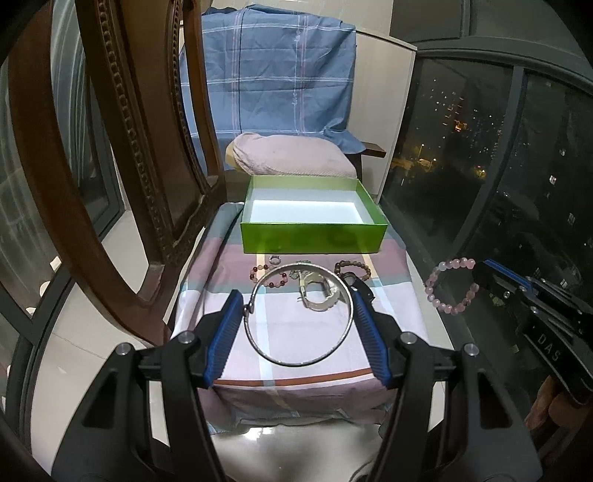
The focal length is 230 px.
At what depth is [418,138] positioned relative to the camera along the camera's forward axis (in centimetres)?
106.8

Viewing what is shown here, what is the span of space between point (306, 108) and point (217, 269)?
3.280ft

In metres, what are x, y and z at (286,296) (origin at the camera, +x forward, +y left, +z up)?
(0.360, 0.016, -0.097)

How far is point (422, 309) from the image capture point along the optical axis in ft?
2.802

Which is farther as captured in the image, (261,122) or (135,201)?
(261,122)

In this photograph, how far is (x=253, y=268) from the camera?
0.396m

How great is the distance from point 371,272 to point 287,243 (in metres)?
0.170

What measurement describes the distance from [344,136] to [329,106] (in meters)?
0.182

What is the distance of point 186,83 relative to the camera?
0.849 metres

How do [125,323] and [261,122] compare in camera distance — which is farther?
[261,122]

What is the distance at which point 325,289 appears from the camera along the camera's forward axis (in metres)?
0.376

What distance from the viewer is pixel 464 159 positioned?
73.8 cm

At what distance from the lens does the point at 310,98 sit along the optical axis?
1.026m

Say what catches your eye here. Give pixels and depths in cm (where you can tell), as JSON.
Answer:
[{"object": "big silver ring", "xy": [299, 314]}, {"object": "low table", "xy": [289, 333], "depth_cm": 30.6}, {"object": "open green box", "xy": [313, 226], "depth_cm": 39.9}]

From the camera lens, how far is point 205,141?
42.3 cm

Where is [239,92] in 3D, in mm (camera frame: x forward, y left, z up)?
(952, 281, 716)

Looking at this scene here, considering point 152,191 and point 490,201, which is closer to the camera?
point 152,191

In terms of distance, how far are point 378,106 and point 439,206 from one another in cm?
65.3
